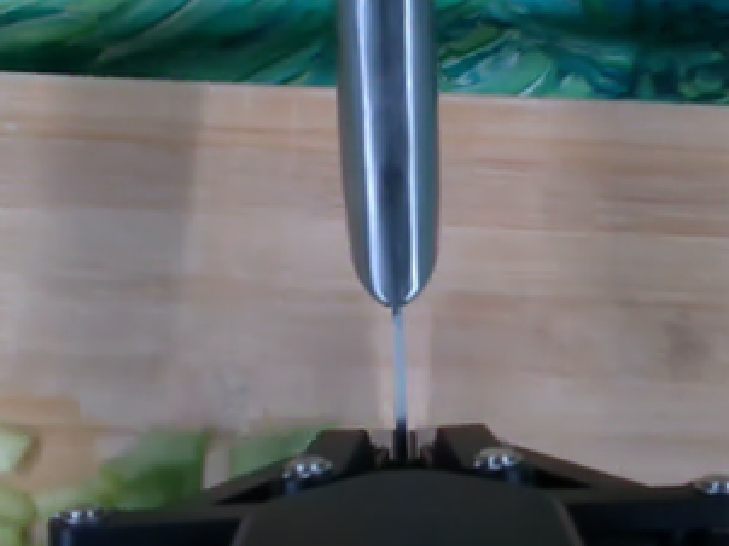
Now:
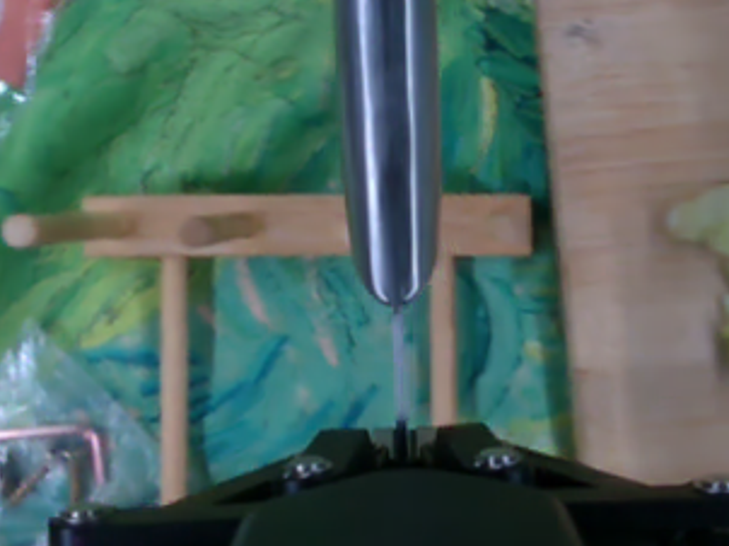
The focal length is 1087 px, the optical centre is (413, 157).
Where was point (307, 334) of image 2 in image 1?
out of view
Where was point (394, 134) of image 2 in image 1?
moved
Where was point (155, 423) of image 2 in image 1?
out of view
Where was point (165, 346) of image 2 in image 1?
out of view
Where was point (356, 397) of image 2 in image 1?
out of view
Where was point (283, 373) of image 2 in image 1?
out of view
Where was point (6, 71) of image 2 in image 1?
out of view
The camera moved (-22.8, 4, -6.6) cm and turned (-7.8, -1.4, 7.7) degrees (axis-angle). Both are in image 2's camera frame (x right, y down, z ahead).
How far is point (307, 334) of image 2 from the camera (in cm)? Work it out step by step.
In image 1: out of view, so can't triangulate
Depth: about 39.5 cm
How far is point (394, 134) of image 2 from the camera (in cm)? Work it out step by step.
In image 1: it moved, so can't triangulate
Depth: about 16.8 cm
